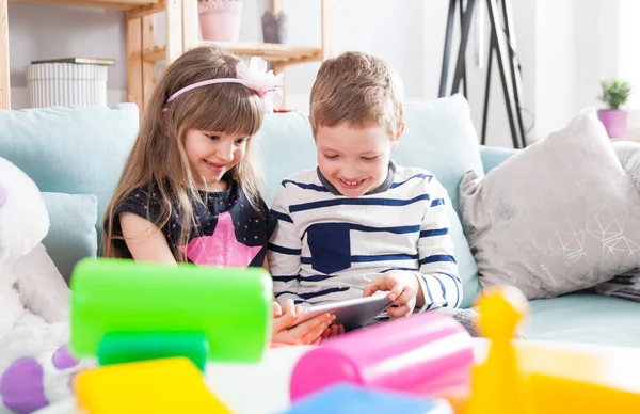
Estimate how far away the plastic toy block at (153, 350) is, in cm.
46.3
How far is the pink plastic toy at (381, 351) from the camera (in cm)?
46.7
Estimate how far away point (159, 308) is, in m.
0.460
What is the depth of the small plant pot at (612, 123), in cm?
285.2
